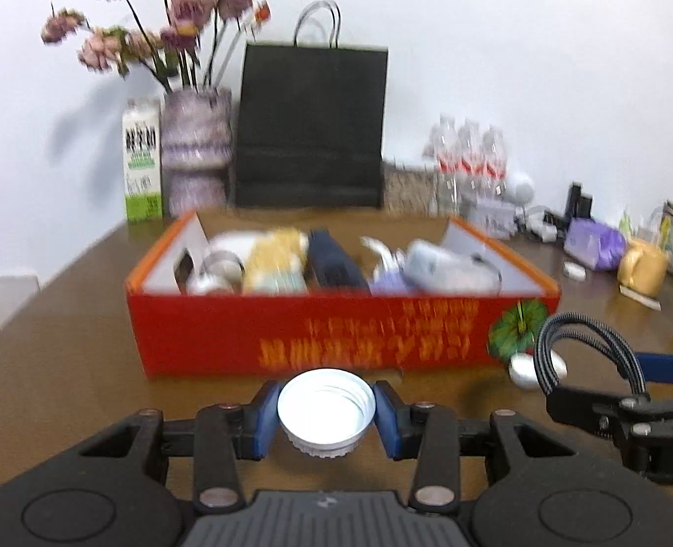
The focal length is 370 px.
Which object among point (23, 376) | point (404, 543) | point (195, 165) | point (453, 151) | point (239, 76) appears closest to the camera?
point (404, 543)

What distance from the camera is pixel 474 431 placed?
0.313ft

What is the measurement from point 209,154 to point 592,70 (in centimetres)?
97.3

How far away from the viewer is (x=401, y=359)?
26.0 cm

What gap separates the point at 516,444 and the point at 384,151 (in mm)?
741

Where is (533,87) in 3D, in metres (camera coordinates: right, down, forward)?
(0.474, -0.454, 0.716)

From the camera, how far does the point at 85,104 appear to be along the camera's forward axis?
61.1 centimetres

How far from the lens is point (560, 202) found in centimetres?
83.8

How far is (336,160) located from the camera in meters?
0.633

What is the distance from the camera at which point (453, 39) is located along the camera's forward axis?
2.171 feet

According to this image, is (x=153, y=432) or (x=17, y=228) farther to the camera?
(x=17, y=228)

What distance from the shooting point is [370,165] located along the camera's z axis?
64.1cm

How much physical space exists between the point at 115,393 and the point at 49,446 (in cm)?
6.7

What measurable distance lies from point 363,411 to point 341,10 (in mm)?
769

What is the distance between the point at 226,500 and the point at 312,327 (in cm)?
18.0

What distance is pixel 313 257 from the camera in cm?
31.7

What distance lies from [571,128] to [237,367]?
0.963m

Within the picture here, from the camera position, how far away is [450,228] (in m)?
0.465

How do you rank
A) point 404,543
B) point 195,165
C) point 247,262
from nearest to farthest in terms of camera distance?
1. point 404,543
2. point 247,262
3. point 195,165

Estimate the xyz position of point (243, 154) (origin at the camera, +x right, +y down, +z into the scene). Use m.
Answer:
(-0.161, -0.209, 0.611)

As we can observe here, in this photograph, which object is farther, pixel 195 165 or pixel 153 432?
pixel 195 165

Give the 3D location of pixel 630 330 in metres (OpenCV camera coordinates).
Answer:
(0.380, 0.065, 0.360)

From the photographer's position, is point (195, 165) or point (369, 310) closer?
point (369, 310)
